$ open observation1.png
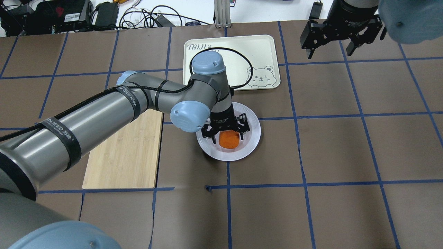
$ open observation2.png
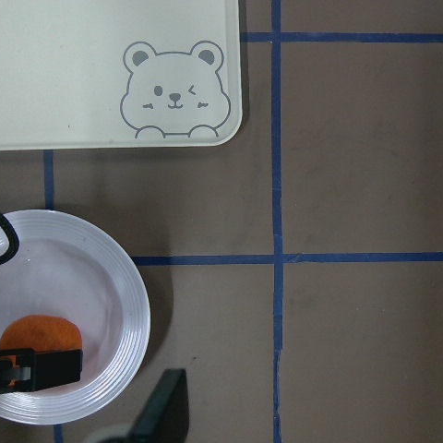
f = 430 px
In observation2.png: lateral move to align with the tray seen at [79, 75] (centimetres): left: 22.7
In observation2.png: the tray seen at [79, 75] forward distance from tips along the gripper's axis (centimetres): 31.1
